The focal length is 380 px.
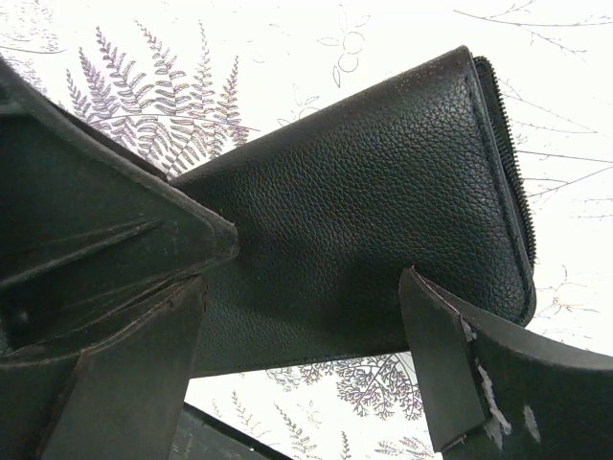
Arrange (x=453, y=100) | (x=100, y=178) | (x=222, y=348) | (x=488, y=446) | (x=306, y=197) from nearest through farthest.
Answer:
(x=488, y=446), (x=100, y=178), (x=453, y=100), (x=306, y=197), (x=222, y=348)

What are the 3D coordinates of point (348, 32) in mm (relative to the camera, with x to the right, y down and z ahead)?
(18, -86, 159)

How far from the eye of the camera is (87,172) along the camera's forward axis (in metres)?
0.104

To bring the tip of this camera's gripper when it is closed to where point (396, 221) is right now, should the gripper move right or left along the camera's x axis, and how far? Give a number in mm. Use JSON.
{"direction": "right", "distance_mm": 35}

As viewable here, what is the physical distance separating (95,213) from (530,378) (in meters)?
0.114

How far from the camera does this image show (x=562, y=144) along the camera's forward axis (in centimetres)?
13.8

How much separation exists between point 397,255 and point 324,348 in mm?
56

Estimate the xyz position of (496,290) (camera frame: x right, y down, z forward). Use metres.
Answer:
(0.070, 0.021, 0.138)

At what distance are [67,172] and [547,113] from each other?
6.32 inches

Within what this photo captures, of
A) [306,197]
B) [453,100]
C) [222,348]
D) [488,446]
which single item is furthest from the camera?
[222,348]

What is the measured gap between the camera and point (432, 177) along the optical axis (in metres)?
0.136

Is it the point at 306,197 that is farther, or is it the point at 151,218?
the point at 306,197

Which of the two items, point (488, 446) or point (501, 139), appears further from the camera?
point (501, 139)

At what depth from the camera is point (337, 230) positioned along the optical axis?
152 mm

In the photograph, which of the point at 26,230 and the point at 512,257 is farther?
the point at 512,257

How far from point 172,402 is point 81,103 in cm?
20.1

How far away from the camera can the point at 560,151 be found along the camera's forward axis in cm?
13.9

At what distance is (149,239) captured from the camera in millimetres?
122

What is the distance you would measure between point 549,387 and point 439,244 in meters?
0.085

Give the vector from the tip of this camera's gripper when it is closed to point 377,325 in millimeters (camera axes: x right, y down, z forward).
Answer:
(31, 19, 8)

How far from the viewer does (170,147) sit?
0.210m

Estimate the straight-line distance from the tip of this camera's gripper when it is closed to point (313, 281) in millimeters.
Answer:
12

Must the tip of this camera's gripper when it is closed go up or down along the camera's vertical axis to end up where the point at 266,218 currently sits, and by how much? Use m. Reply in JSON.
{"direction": "up", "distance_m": 0.026}

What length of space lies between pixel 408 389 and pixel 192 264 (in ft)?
0.405

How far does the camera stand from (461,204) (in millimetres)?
135

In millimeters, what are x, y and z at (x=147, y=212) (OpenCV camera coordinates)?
(-50, -7, 119)

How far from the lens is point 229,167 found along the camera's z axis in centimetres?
16.8
